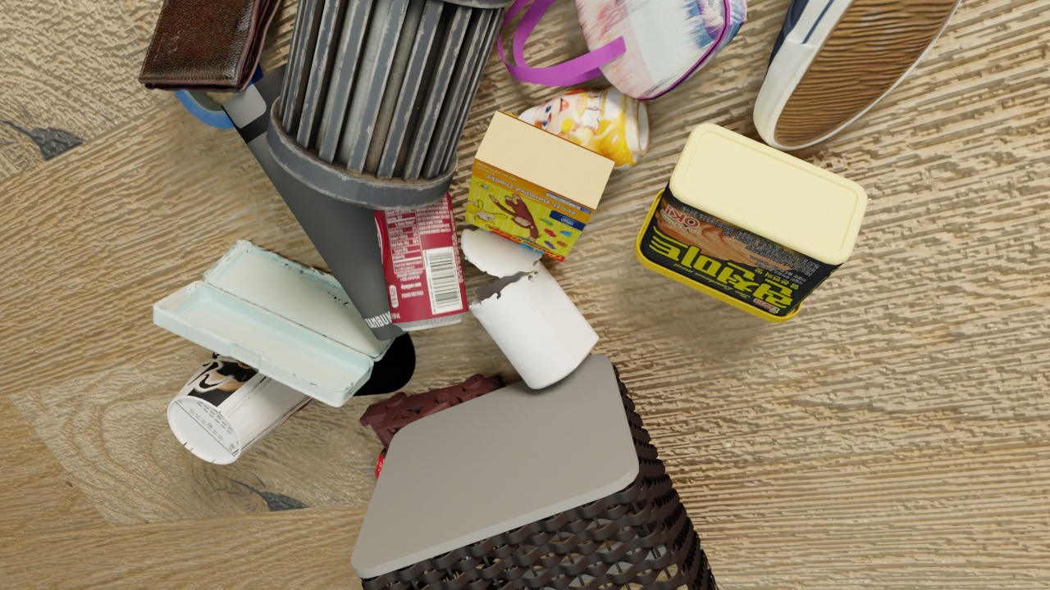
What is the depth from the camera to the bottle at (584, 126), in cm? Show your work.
Edge pixels: (528, 108), (637, 162)
True size across the line of sight ≈ 9.1 cm
Apparent size = sqrt((637 - 528)^2 + (162 - 108)^2) = 122 px
Focal length ≈ 750 px
Depth = focal length * true size / apparent size = 750 * 9.1 / 122 = 55.9 cm
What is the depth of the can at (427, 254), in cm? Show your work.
Edge pixels: (413, 209), (432, 328)
True size across the line of sight ≈ 9.8 cm
Apparent size = sqrt((432 - 413)^2 + (328 - 209)^2) = 121 px
Depth = focal length * true size / apparent size = 750 * 9.8 / 121 = 60.7 cm
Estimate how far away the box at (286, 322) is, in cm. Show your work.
Edge pixels: (176, 290), (368, 380)
True size across the line of sight ≈ 20.0 cm
Apparent size = sqrt((368 - 176)^2 + (380 - 290)^2) = 212 px
Depth = focal length * true size / apparent size = 750 * 20.0 / 212 = 70.8 cm
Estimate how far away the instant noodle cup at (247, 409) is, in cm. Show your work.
Edge pixels: (269, 377), (193, 454)
True size across the line of sight ≈ 11.5 cm
Apparent size = sqrt((269 - 193)^2 + (454 - 377)^2) = 108 px
Depth = focal length * true size / apparent size = 750 * 11.5 / 108 = 79.9 cm
